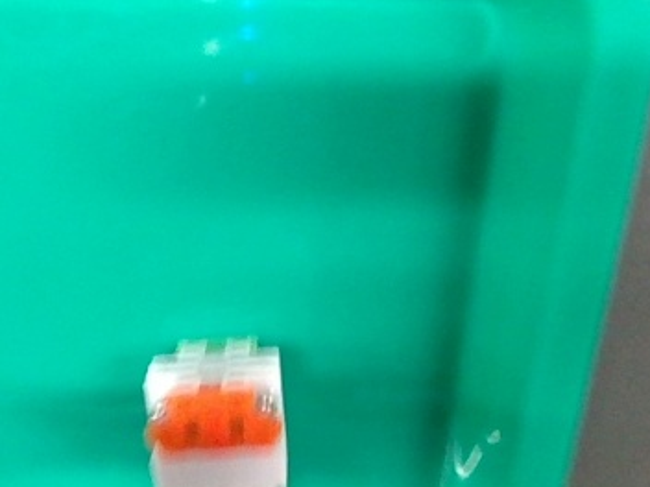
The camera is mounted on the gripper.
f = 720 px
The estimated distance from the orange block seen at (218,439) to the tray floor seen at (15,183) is 9.0 cm.
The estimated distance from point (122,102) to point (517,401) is 13.3 cm.
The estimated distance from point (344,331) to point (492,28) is 9.1 cm.
